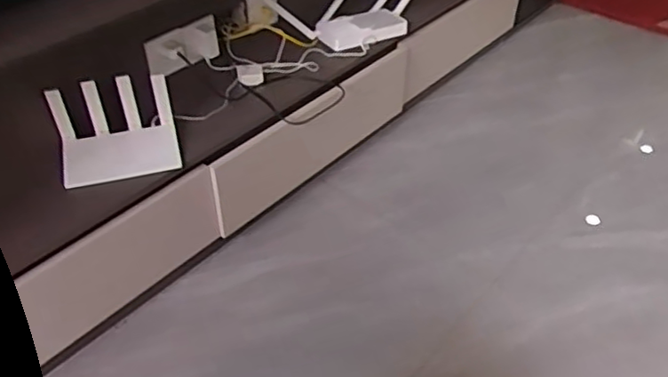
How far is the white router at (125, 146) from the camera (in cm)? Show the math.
Opposite edges: (60, 138), (174, 117)
Real size ≈ 21.1 cm
Size in the image = √((174 - 60)² + (138 - 117)²) = 116 px
Focal length ≈ 620 px
Distance from the camera = focal length · real size / size in the image = 620 · 21.1 / 116 = 112.8 cm
